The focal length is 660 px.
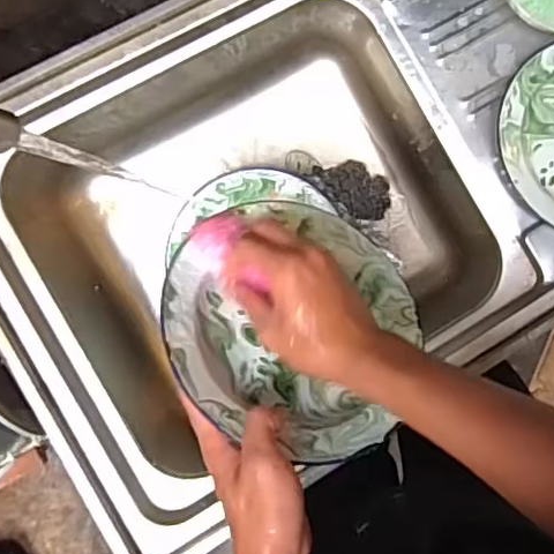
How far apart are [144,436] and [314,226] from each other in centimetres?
29.0

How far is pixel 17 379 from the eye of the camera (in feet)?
2.17

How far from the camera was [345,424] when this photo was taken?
0.51 m

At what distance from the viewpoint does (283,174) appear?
0.80 meters

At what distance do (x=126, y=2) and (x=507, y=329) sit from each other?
538 millimetres

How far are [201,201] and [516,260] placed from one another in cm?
36.8

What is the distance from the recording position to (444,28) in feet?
2.14

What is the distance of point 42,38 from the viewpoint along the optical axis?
0.72 meters

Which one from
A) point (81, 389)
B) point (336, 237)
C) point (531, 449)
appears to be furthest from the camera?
point (81, 389)

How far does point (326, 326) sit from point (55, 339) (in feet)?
1.05

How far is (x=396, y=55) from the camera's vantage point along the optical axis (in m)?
0.66

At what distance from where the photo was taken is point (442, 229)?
0.80 metres

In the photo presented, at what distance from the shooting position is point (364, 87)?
78.3 centimetres

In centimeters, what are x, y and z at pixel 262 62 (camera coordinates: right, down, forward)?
(-1.7, -25.9, 77.7)

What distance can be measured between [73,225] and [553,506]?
1.930 feet

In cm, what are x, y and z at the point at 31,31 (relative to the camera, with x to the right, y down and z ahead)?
(-25.3, -25.7, 69.9)

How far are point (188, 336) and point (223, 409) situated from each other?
0.06 metres

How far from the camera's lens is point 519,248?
668mm

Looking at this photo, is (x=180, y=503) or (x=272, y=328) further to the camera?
(x=180, y=503)

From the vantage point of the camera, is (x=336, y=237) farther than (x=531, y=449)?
Yes

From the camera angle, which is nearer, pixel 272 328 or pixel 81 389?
pixel 272 328

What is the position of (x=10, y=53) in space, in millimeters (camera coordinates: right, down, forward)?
(-280, -240, 720)

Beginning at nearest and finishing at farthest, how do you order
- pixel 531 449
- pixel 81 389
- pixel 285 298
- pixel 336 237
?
pixel 531 449, pixel 285 298, pixel 336 237, pixel 81 389
